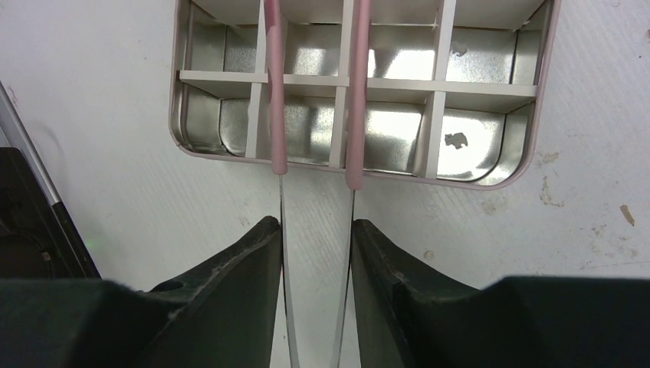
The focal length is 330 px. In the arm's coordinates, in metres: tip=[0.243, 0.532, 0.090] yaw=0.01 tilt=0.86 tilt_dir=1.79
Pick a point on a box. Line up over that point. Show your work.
Box: pixel (484, 89)
Spot straight below the gripper: (343, 207)
Offset right in the picture ~ 0.073 m
Offset up in the picture ~ 0.060 m
Picture right, in the arm's axes = (cos(yaw), sin(yaw)) = (cos(0.01), sin(0.01)) = (1.000, 0.010)
Picture up, in the arm's axes = (-sin(yaw), cos(yaw)) = (-0.010, 1.000)
Move = offset right * picture right + offset up * picture up = 0.073 * (1.000, 0.010) + 0.060 * (-0.010, 1.000) = (0.072, 0.061) m
New position = tip + move = (0.243, 0.532) + (0.072, 0.061) = (0.315, 0.593) m
Length of the move = sqrt(0.072**2 + 0.061**2) = 0.094 m
Lined up before the move (within 0.02 m)? 0.094 >= 0.02, so no
